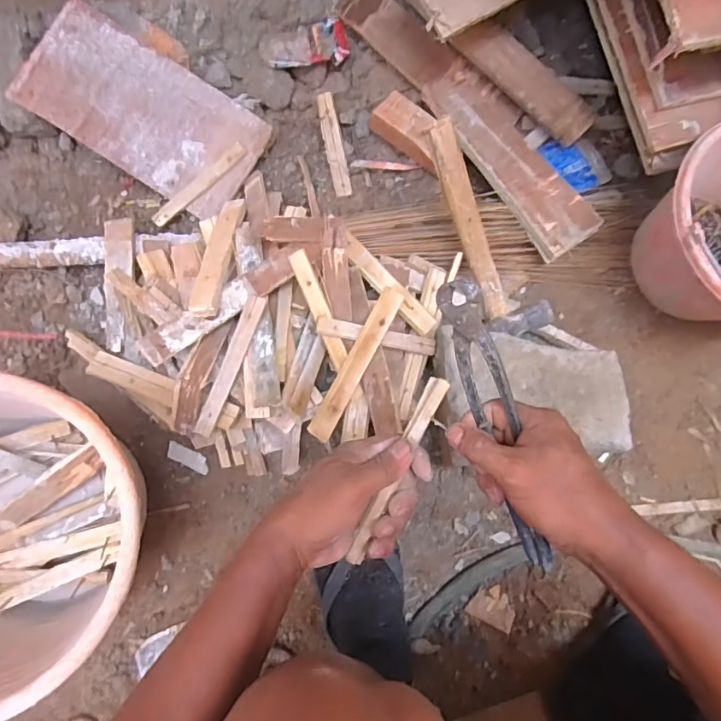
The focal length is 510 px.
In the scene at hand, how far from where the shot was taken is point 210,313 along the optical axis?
49.8cm

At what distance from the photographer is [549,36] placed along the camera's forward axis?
2.530 feet

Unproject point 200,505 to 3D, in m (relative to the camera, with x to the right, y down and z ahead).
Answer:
(-0.198, 0.179, 0.632)

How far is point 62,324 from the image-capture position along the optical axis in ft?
2.260

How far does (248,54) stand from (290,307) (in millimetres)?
434

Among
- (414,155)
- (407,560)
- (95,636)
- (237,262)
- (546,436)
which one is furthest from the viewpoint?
(414,155)

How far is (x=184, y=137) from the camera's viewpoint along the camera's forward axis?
0.701m

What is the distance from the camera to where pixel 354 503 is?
35.8cm

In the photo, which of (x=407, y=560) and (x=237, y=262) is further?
(x=407, y=560)

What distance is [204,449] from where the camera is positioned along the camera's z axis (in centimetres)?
63.9

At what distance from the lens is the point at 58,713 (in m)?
0.598

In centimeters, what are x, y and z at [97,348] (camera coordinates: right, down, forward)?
(-32.1, -1.4, 62.3)

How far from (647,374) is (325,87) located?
24.63 inches

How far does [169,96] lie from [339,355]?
434mm

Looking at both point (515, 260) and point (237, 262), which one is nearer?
point (237, 262)

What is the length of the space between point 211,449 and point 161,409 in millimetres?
84

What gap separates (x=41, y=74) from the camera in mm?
668

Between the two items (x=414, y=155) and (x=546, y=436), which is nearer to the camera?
(x=546, y=436)

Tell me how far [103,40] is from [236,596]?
0.721 m

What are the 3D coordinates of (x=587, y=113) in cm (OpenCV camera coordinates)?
(31.4, -34.2, 70.6)

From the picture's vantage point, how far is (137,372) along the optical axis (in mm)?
603

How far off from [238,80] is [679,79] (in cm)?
57.8

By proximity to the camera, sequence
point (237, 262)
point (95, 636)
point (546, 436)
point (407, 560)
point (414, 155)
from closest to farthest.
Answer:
point (546, 436) < point (95, 636) < point (237, 262) < point (407, 560) < point (414, 155)
